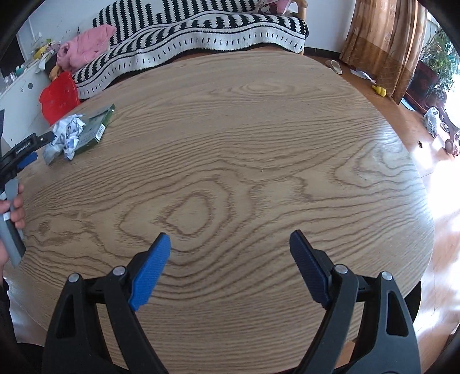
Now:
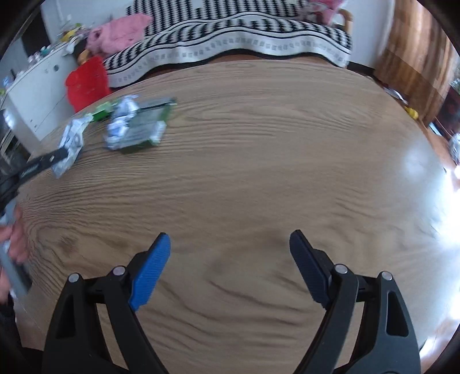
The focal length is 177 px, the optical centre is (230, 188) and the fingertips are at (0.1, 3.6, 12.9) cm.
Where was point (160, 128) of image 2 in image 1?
[102, 129]
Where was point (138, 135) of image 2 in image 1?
[87, 138]
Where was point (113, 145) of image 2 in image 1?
[69, 155]
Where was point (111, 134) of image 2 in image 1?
[68, 146]
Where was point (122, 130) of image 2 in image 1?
[74, 142]
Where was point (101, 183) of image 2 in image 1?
[63, 178]
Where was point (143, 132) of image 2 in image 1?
[91, 135]
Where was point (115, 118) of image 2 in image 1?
[69, 134]
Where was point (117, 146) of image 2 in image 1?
[72, 155]
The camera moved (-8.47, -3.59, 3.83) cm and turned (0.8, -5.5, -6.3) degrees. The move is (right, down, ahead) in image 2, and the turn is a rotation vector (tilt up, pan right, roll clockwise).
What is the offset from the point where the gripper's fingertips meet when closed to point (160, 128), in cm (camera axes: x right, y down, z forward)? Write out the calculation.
Match in image 1: (102, 129)
Lens distortion: too large to triangulate
Depth ≈ 19.3 cm
Right of the camera ≈ -8.5 cm
Down from the camera ≈ -7.3 cm
From the fingertips = (right, down, depth) − fingertips = (-8.5, -7.3, 19.3) − (0.1, 3.6, 12.9) = (-8.6, -10.9, 6.4) cm
Between the fingers? no
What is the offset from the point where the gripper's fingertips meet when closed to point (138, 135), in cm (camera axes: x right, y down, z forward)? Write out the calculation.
Match in image 1: (87, 138)
Lens distortion: too large to triangulate
Depth ≈ 18.4 cm
Right of the camera ≈ -11.1 cm
Down from the camera ≈ -6.3 cm
From the fingertips = (right, down, depth) − fingertips = (-11.1, -6.3, 18.4) − (0.1, 3.6, 12.9) = (-11.2, -9.9, 5.5) cm
Between the fingers? no
